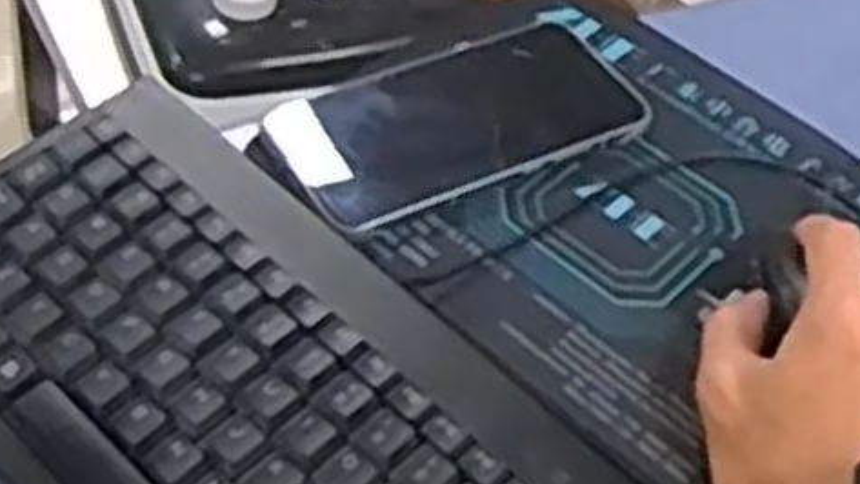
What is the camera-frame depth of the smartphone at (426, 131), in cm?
61.8
